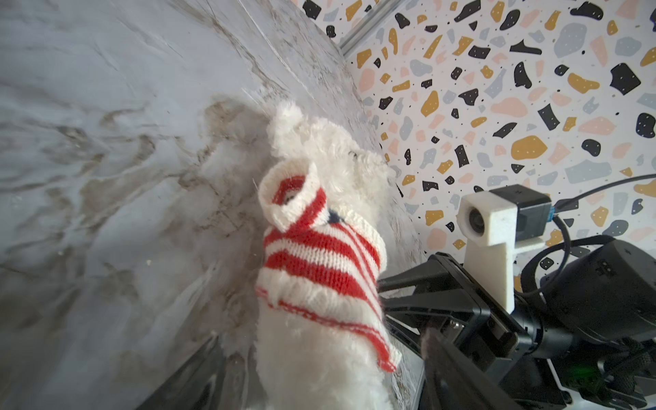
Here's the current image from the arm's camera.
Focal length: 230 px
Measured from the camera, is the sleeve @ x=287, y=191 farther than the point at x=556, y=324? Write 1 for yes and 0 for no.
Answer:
0
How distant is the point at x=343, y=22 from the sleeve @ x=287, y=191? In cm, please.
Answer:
71.1 cm
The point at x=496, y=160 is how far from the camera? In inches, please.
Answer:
23.1 in
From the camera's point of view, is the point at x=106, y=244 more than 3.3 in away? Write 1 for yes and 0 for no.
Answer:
1
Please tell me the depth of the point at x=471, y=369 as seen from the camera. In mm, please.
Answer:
71 mm
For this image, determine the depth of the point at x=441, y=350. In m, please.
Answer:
0.079 m
